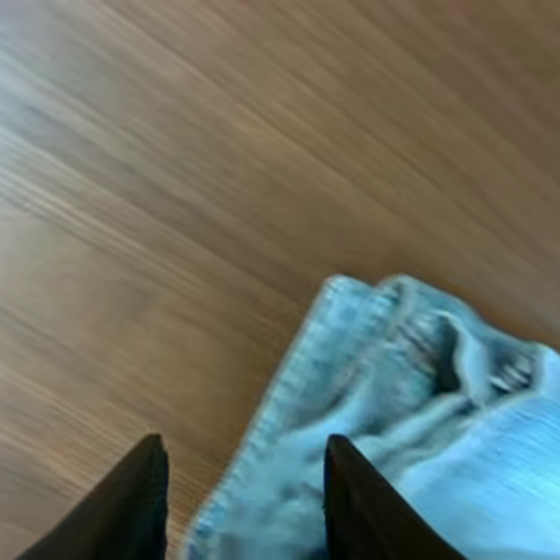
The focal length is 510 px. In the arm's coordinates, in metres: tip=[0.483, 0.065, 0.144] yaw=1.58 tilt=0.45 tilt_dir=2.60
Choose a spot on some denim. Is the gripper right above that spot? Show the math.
Denim: pixel (545, 458)
Where the gripper would land: (170, 325)
Error right in the image ≈ 0.208 m
Error up in the image ≈ -0.080 m
Image right, in the arm's axes = (cos(yaw), sin(yaw)) = (cos(1.58), sin(1.58)) = (-0.009, 1.000)
Image up, in the arm's axes = (-sin(yaw), cos(yaw)) = (-1.000, -0.009)
Move = error right × image right + error up × image up = 0.208 × (-0.009, 1.000) + (-0.080) × (-1.000, -0.009) = (0.078, 0.209) m
Goal = tip + move = (0.483, 0.065) + (0.078, 0.209) = (0.561, 0.274) m
Distance to move = √(0.078² + 0.209²) = 0.223 m
Lined up (within 0.02 m)? 0.223 ≥ 0.02, so no
